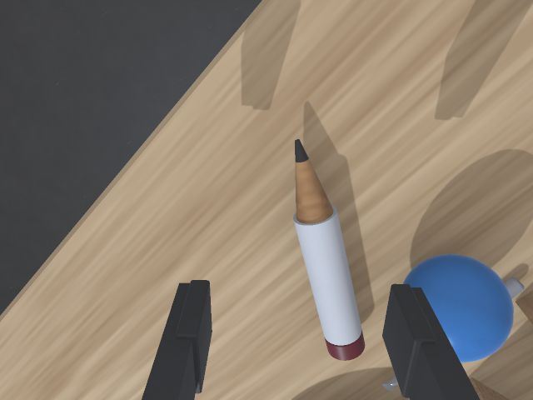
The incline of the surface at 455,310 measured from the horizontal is 39 deg.
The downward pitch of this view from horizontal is 64 deg.
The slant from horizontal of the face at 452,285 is 64 deg.
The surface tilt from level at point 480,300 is 49 deg.
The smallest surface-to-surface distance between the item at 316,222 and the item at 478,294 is 0.018 meters.
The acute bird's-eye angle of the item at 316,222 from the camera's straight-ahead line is 18 deg.
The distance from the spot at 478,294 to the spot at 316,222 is 0.064 meters.
